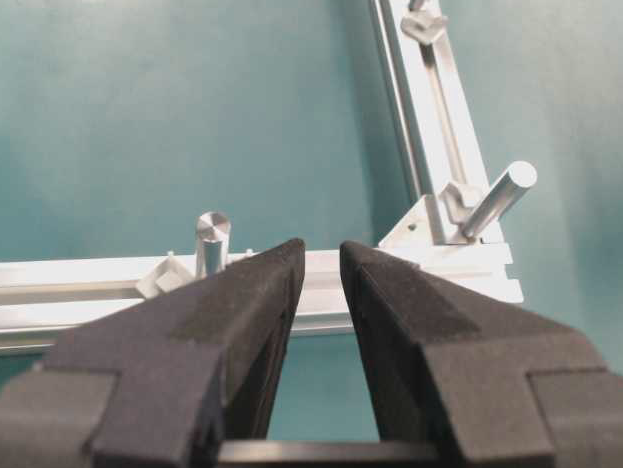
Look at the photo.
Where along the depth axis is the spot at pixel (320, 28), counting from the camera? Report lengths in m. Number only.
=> 0.391
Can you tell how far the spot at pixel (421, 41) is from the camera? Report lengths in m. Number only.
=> 0.359
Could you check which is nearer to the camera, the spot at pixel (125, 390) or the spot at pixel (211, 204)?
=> spot at pixel (125, 390)
